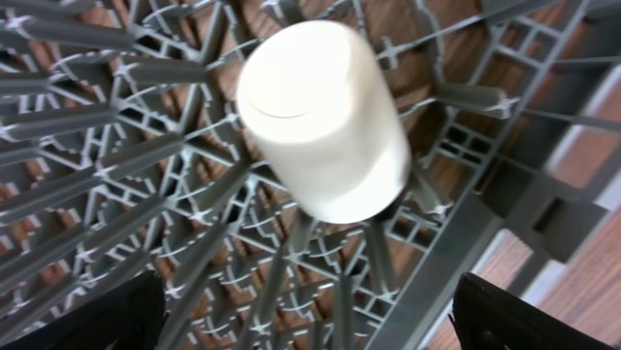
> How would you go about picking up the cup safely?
Grip its sides gently and lift clear
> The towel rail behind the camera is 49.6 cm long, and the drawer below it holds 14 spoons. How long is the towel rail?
The towel rail is 49.6 cm long.
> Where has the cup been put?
The cup is in the rack, among its pegs.
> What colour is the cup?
White
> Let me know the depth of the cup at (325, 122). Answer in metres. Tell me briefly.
Relative to the camera, the cup at (325, 122) sits at a depth of 0.120 m.
